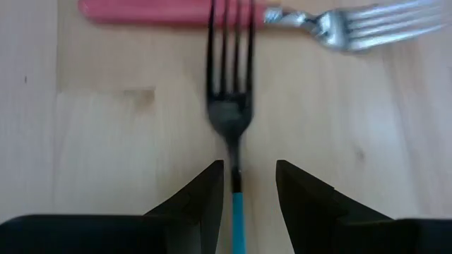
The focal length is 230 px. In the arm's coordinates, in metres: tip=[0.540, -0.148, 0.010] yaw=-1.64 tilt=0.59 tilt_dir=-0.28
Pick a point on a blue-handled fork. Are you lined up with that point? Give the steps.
Blue-handled fork: pixel (234, 134)
Going straight down, the gripper lands at: (245, 170)
Gap right in the image: about -0.005 m
Gap up in the image: about 0.018 m
Image right, in the arm's axes = (cos(yaw), sin(yaw)) = (cos(-1.64), sin(-1.64)) = (-0.069, -0.998)
Image up, in the arm's axes = (-sin(yaw), cos(yaw)) = (0.998, -0.069)
Move = gap right * image right + gap up * image up = -0.005 * (-0.069, -0.998) + 0.018 * (0.998, -0.069) = (0.018, 0.004) m
Goal = tip + move = (0.540, -0.148) + (0.018, 0.004) = (0.558, -0.144) m
Distance to move = sqrt(0.018^2 + 0.004^2) = 0.018 m
Lined up (within 0.02 m)? 0.018 < 0.02, so yes
